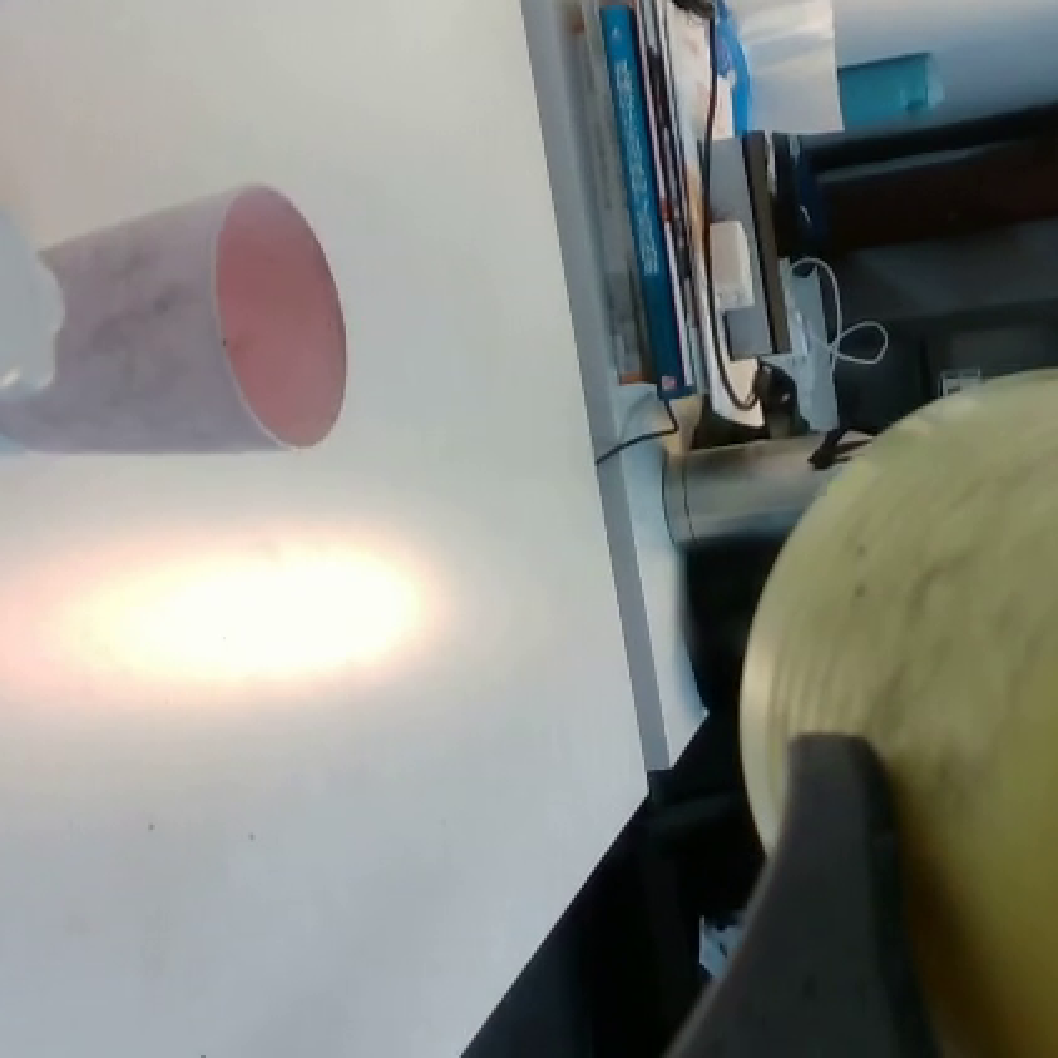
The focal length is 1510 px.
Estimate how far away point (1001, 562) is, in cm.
11.2
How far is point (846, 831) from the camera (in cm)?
9.5
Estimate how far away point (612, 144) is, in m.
1.35
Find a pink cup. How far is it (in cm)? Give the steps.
Position in the image: (201, 332)
Edges: (157, 213), (167, 453)
Size in pixels = sqrt((167 - 157)**2 + (453 - 213)**2) = 240 px
True size ~ 7.1 cm
Depth = focal length * true size / size in pixels = 1510 * 7.1 / 240 = 44.7 cm
